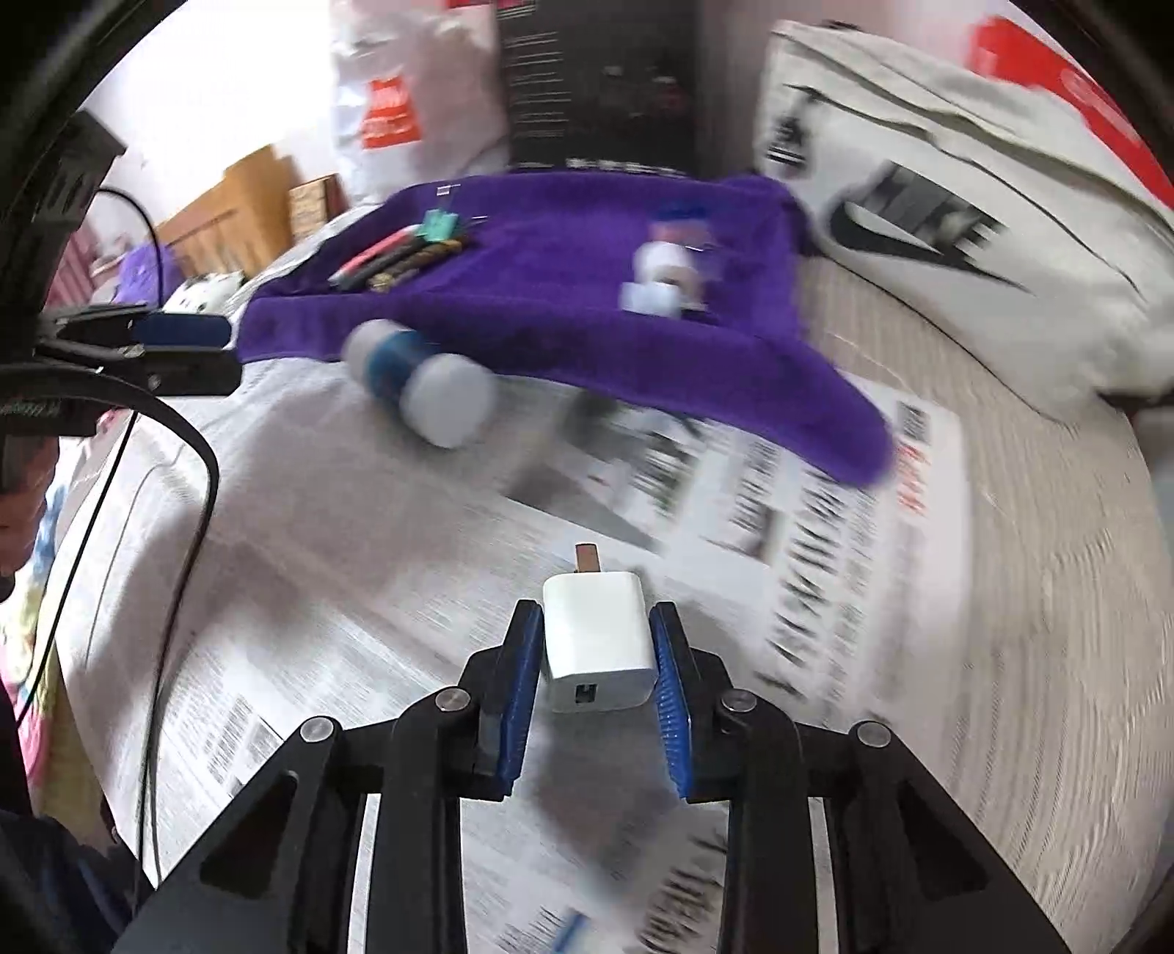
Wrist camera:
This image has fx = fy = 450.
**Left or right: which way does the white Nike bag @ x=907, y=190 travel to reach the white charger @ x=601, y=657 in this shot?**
left

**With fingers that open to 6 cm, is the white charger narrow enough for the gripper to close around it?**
Yes.

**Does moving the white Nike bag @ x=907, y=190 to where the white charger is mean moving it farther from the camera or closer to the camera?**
closer

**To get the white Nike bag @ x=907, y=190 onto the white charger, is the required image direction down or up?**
down

